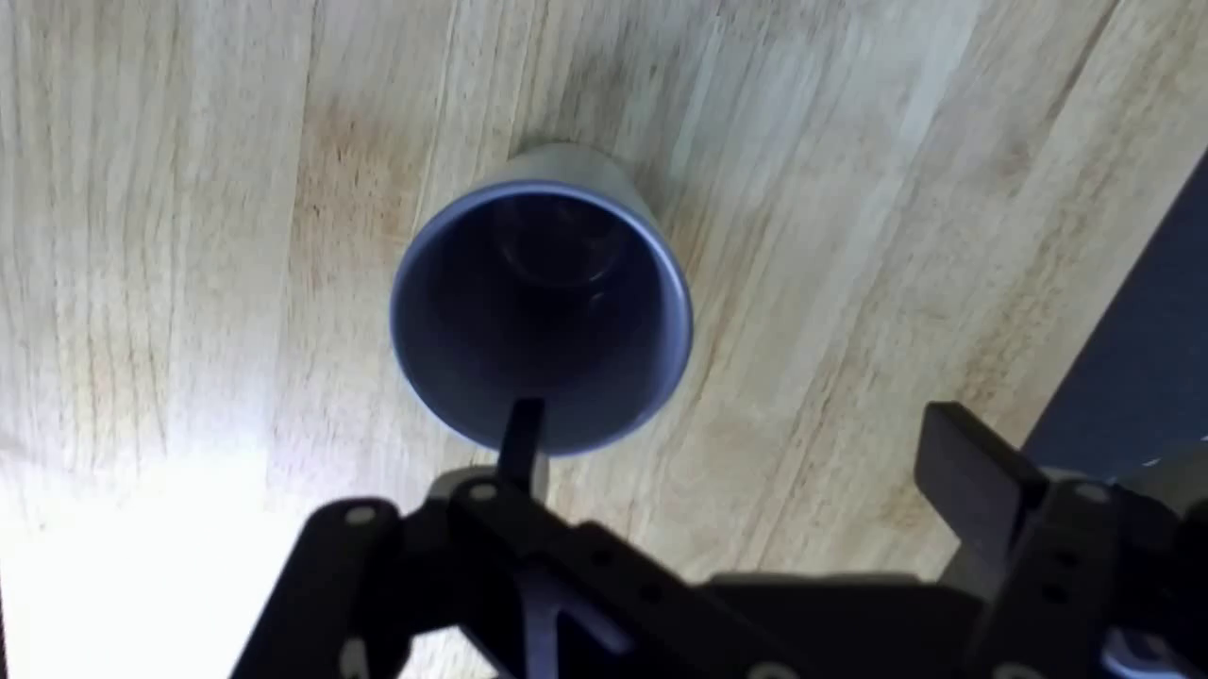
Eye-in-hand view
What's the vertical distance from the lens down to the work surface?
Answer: 310mm.
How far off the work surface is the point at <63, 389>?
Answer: 0mm.
